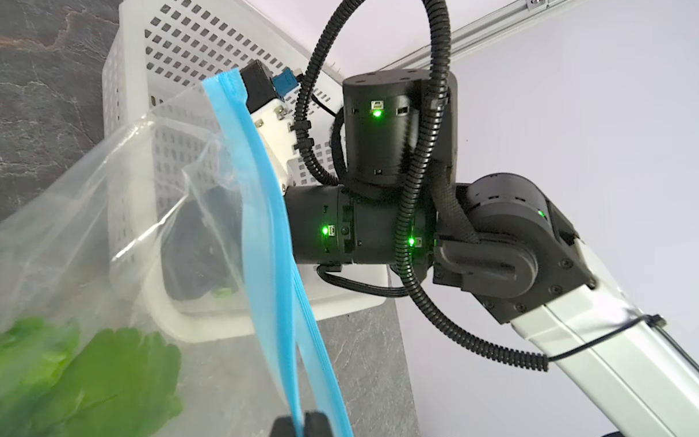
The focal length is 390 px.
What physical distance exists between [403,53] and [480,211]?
67.0 centimetres

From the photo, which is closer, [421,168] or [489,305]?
[421,168]

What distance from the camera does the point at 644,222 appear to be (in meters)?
0.699

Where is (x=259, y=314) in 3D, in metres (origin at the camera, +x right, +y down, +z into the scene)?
(-0.024, 0.024, 0.099)

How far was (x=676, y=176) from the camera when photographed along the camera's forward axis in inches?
26.99

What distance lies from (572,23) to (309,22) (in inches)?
18.17

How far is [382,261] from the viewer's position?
27.8 cm

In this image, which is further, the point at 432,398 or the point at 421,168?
the point at 432,398

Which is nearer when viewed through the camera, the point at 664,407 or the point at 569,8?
the point at 664,407

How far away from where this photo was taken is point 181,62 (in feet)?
1.154

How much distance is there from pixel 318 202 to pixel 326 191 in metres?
0.011

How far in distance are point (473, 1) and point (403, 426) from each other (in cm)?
71.7

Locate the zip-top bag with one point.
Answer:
(19,261)

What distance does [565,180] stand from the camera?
74.5 centimetres

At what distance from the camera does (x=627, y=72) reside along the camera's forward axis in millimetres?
716

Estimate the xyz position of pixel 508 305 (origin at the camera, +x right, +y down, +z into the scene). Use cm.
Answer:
(9.7, 5.1, 26.2)

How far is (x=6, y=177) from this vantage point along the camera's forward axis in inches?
9.11

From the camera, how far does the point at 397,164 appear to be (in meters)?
0.247
